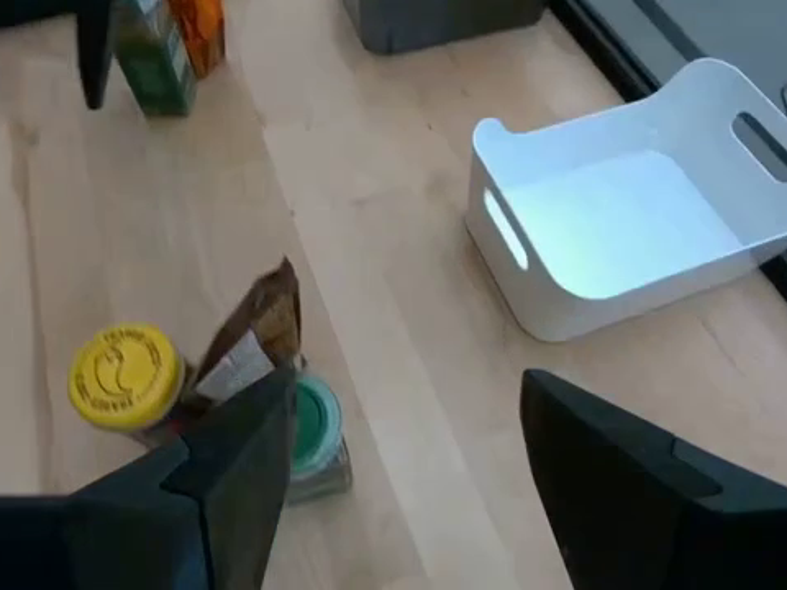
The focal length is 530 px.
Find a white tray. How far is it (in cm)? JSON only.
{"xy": [630, 207], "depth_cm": 39.4}
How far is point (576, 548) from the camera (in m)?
0.084
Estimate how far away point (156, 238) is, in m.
0.393
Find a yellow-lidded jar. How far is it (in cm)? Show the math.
Position in the image: (128, 376)
Edge pixels: (72, 367), (180, 390)
Apparent size = √((180 - 72)² + (390 - 367)²) = 110 px
Physical size ≈ 4.9 cm
Depth = focal length × physical size / apparent size = 530 × 4.9 / 110 = 23.6 cm
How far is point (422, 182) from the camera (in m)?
0.413
